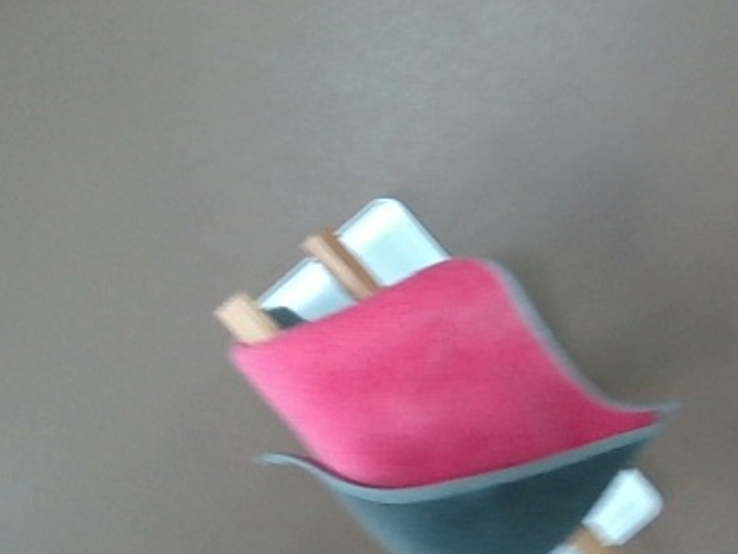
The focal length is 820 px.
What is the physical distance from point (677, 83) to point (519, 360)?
18.9 centimetres

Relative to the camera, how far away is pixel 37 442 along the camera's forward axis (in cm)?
49.5

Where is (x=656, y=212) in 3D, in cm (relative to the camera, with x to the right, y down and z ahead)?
(16.1, -3.7, 44.3)

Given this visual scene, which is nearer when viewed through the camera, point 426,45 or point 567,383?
point 567,383

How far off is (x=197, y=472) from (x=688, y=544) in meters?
0.292

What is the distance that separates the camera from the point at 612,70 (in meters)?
0.439

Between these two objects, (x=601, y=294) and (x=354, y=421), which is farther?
(x=601, y=294)

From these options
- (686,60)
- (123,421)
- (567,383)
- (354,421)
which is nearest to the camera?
(354,421)

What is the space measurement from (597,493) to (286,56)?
280 mm

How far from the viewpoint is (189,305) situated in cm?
47.7

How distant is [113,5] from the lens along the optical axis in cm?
46.6

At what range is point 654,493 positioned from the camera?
0.458 m

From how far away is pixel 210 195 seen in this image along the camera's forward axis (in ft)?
1.542

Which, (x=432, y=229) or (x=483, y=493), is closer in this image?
(x=483, y=493)

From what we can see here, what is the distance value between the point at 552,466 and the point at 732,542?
191 millimetres

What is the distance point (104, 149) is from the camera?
1.555ft

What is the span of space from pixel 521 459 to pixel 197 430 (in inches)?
8.32

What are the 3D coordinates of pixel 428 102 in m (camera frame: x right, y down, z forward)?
(0.033, -0.095, 0.452)

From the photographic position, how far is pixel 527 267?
454 millimetres

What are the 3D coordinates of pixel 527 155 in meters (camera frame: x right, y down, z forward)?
(0.088, -0.067, 0.448)

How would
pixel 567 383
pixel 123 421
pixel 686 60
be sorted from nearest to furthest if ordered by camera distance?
pixel 567 383
pixel 686 60
pixel 123 421

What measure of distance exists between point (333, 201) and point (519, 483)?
0.645ft

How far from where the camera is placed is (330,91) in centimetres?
45.7
